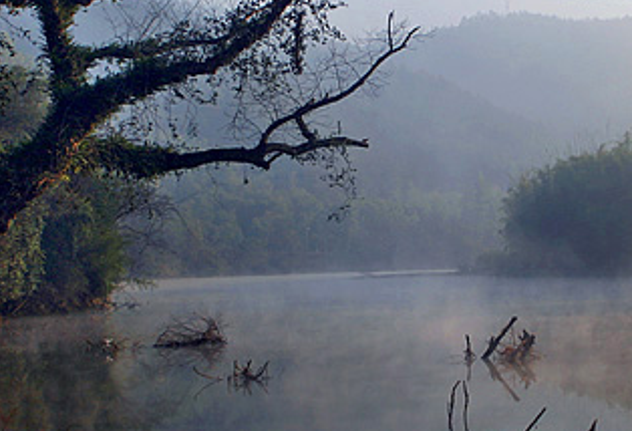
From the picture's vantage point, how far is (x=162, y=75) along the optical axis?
13428 millimetres

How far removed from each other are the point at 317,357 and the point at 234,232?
57.1 metres

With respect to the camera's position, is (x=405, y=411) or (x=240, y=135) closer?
(x=405, y=411)

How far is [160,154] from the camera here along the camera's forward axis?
46.5ft

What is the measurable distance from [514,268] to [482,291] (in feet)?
38.8

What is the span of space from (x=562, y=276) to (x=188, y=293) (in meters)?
18.9

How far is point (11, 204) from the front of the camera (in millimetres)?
13168

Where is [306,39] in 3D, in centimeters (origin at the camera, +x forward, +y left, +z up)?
(1425, 12, 264)

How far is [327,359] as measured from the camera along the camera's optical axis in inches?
752

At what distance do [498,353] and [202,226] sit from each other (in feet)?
193

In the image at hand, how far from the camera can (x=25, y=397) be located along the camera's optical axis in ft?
48.7

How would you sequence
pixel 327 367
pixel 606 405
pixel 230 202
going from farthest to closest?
pixel 230 202
pixel 327 367
pixel 606 405

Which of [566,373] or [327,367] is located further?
[327,367]

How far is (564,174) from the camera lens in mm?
45785

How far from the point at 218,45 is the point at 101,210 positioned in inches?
788

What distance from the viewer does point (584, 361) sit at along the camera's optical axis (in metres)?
16.2

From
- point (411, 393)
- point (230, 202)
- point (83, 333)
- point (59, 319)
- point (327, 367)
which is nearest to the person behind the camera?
point (411, 393)

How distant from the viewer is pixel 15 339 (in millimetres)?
25291

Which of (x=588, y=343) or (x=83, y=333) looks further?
(x=83, y=333)

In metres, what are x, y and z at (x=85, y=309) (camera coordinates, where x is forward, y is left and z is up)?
(36.07, 8.23, -3.37)

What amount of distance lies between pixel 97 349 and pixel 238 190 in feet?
196

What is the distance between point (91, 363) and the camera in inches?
776

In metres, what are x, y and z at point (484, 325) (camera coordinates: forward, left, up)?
(23.49, -4.23, -2.76)
